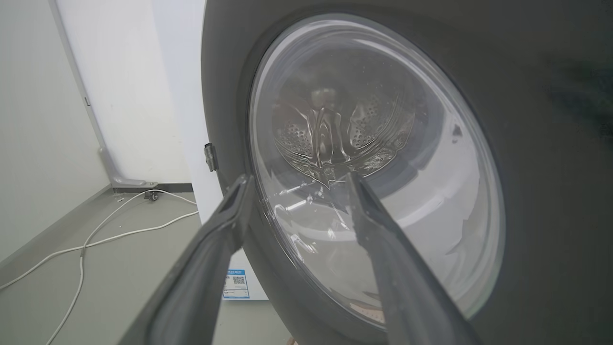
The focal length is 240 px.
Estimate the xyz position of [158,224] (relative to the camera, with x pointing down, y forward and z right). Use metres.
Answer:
(0.238, 0.952, -0.599)

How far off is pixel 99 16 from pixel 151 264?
2.999 feet

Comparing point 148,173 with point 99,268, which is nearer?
point 99,268

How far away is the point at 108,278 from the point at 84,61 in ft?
2.74

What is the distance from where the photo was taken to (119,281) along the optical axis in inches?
27.95

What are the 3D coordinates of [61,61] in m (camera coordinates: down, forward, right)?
(-0.401, 0.851, -0.934)

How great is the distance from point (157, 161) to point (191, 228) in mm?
394

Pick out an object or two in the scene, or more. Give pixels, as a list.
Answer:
- door [550, 144]

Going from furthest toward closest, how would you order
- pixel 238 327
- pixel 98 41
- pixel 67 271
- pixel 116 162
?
1. pixel 116 162
2. pixel 98 41
3. pixel 67 271
4. pixel 238 327

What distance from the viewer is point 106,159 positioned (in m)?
1.07

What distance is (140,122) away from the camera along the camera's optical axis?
1006 millimetres

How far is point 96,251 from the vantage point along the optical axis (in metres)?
0.82

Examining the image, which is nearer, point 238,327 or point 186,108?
point 186,108

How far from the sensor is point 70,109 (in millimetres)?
902

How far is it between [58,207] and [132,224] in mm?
266

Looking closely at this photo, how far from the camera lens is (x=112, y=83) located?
3.069 ft

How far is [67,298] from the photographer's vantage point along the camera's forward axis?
647mm

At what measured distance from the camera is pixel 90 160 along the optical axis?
100.2 cm
